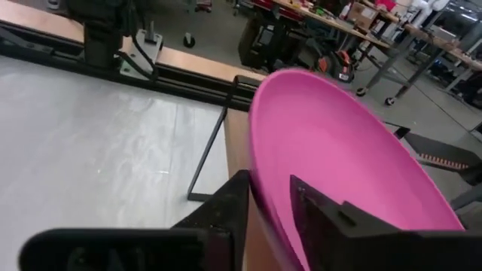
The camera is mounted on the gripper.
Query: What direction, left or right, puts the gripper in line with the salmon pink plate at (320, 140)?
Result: right
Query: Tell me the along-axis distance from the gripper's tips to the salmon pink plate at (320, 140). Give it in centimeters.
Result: 8.5 cm
